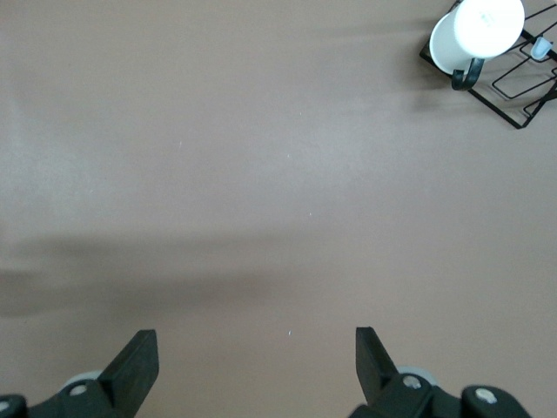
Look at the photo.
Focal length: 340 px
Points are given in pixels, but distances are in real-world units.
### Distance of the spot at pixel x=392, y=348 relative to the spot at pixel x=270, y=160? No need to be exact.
412 mm

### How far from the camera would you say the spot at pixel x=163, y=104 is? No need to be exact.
592 mm

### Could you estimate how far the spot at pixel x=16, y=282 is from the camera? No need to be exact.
624 mm

